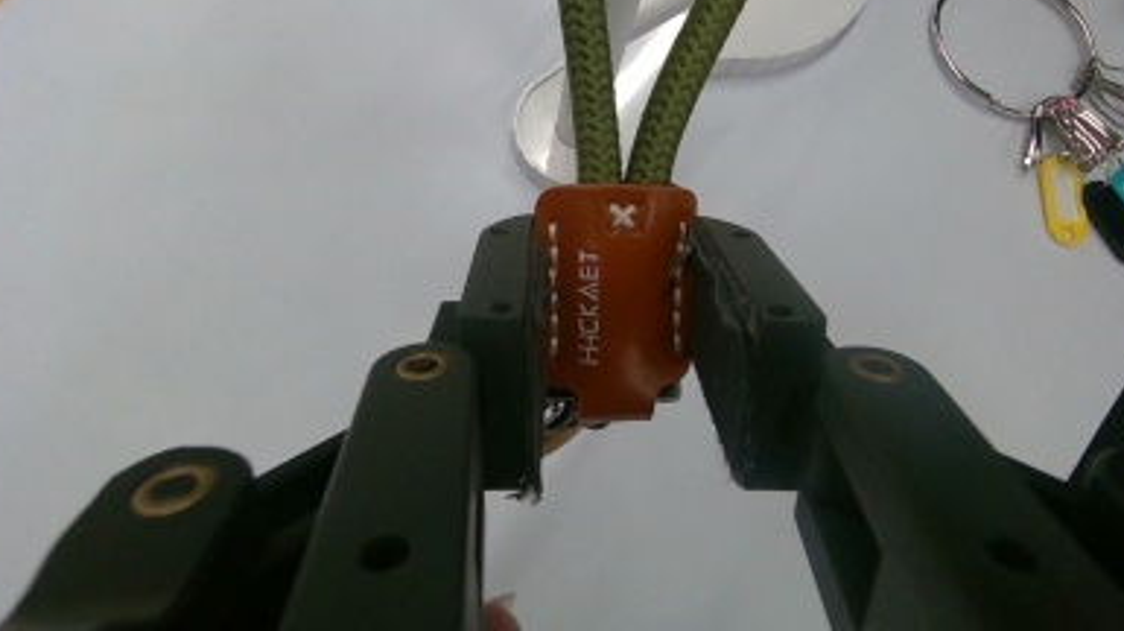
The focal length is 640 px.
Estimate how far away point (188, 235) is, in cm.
26.9
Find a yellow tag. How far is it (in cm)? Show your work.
Pixel: (1067, 223)
Edge pixels: (1057, 155), (1070, 247)
Size in the image = sqrt((1070 - 1057)**2 + (247 - 155)**2) = 93 px
Actual size ~ 4.8 cm
Depth = focal length * actual size / size in the image = 640 * 4.8 / 93 = 33.0 cm
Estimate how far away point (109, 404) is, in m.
0.251
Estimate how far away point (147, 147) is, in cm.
27.5
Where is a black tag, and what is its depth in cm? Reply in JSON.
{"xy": [1122, 235], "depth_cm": 31.0}
